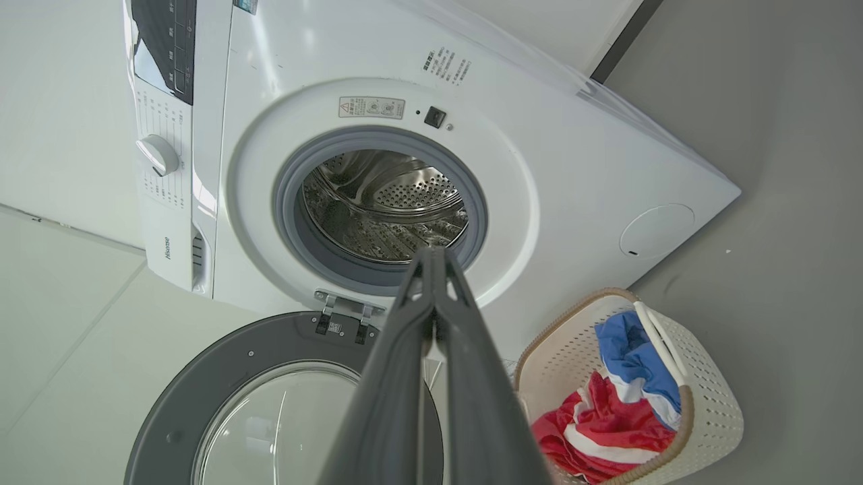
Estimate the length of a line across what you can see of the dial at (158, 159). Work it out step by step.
Physical size ≈ 5.3 cm
Opposite edges: (147, 136), (166, 174)
Size in the image = √((166 − 147)² + (174 − 136)²) = 42 px
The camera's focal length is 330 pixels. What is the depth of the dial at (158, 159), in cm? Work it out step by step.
Distance from the camera = focal length × physical size ÷ size in the image = 330 × 5.3 ÷ 42 = 41.6 cm
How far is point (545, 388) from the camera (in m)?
0.621
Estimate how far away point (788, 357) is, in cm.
38.3
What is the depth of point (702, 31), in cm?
64.7
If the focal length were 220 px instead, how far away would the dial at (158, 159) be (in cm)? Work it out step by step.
Distance from the camera = focal length × physical size ÷ size in the image = 220 × 5.3 ÷ 42 = 27.8 cm
